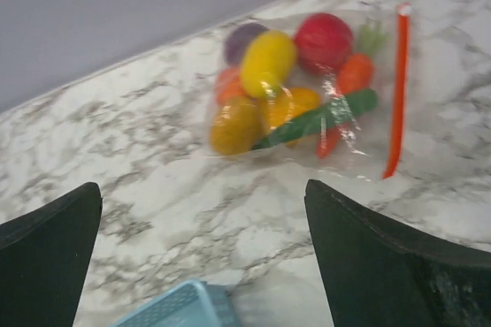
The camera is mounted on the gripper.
lateral correction for the bag at (313, 95)	right: 12.2 cm
